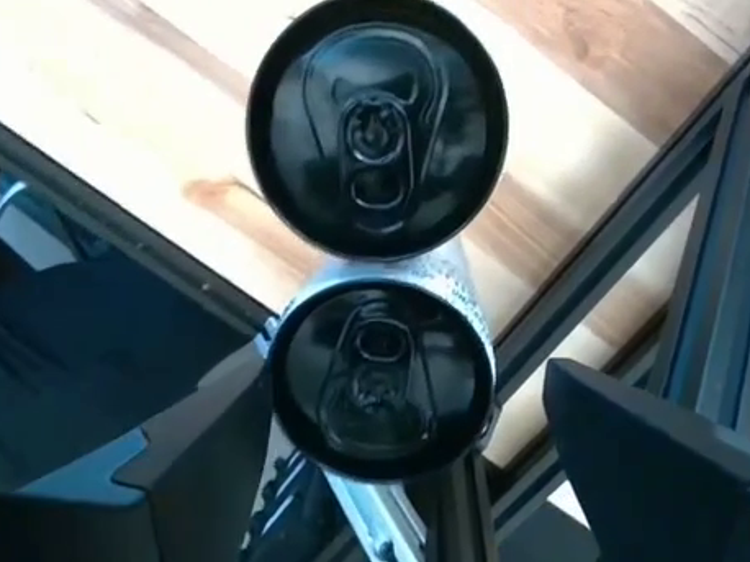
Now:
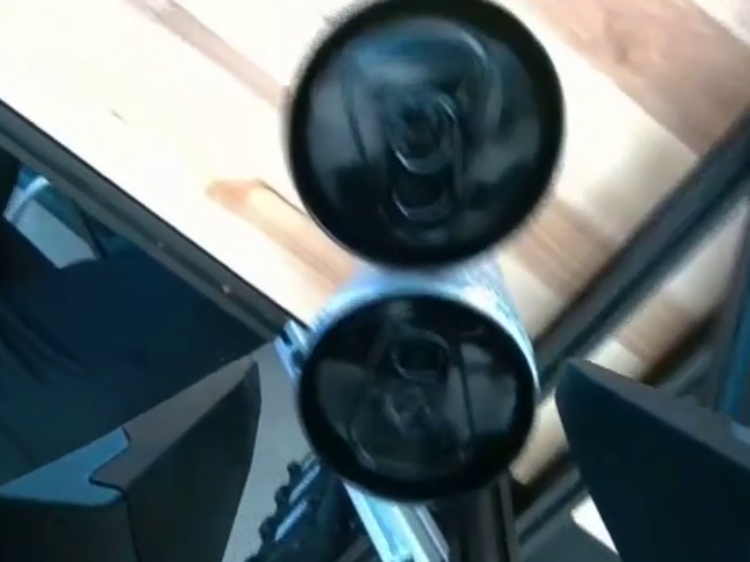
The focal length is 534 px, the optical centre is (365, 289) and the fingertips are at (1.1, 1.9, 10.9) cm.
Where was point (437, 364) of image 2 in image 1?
[400, 349]
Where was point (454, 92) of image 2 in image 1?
[404, 92]
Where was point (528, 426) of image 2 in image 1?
[486, 405]
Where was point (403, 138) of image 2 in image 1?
[359, 136]
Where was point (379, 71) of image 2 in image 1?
[333, 72]
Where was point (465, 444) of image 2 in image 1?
[428, 424]
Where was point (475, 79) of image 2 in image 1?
[424, 80]
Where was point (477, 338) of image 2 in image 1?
[436, 323]
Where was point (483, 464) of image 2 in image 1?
[446, 442]
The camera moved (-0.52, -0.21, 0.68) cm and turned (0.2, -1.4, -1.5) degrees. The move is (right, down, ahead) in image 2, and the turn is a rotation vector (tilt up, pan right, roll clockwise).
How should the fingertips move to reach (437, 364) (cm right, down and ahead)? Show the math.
In image 1: (400, 349)
Lens distortion: small
Corrected for the turn = (400, 349) rotated by (-0.2, 1.4, 1.5) degrees = (412, 352)
Shift in x = 412 - 437 = -25 px
Pixels from centre = 412 - 365 = 47 px
Depth = (focal length * move right - pixels from centre * move ahead) / shift = (534 * (-0.52) - 47 * 0.68) / (-25) = (-277.68 - 31.96) / (-25) = -309.64 / (-25) = 12.4 cm
Right of the camera = (x - centre x) * depth / focal length = (437 - 365) * 12.4 / 534 = 1.7 cm
Down from the camera = (y - centre y) * depth / focal length = (364 - 289) * 12.4 / 534 = 1.7 cm
From the fingertips = (right, down, depth) - fingertips = (1.7, 1.7, 12.4) - (1.1, 1.9, 10.9) = (0.6, -0.2, 1.5) cm
Would closing now pinch that exact spot? maybe
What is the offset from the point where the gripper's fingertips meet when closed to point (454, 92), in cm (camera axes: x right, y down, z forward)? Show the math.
In image 1: (404, 92)
Lens distortion: small
Corrected for the turn = (404, 92) rotated by (-0.2, 1.4, 1.5) degrees = (422, 95)
Shift in x = 422 - 454 = -32 px
Pixels from centre = 422 - 365 = 57 px
Depth = (focal length * move right - pixels from centre * move ahead) / shift = (534 * (-0.52) - 57 * 0.68) / (-32) = (-277.68 - 38.76) / (-32) = -316.44 / (-32) = 9.9 cm
Right of the camera = (x - centre x) * depth / focal length = (454 - 365) * 9.9 / 534 = 1.7 cm
Down from the camera = (y - centre y) * depth / focal length = (92 - 289) * 9.9 / 534 = -3.7 cm
From the fingertips = (right, down, depth) - fingertips = (1.7, -3.7, 9.9) - (1.1, 1.9, 10.9) = (0.6, -5.6, -1.0) cm
Would closing now pinch that exact spot? no
